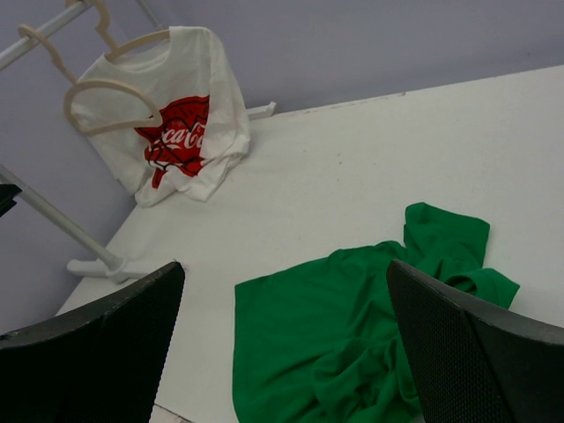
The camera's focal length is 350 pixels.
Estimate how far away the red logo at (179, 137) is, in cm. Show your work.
True size ≈ 18.7 cm
Endpoints: (169, 105), (191, 176)
Size in the image = √((191 − 169)² + (176 − 105)²) = 74 px
Distance from the camera = focal length × true size / size in the image = 350 × 18.7 / 74 = 88.4 cm
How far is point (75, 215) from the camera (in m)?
0.853
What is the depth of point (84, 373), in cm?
7.6
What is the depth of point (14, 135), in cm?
74.4
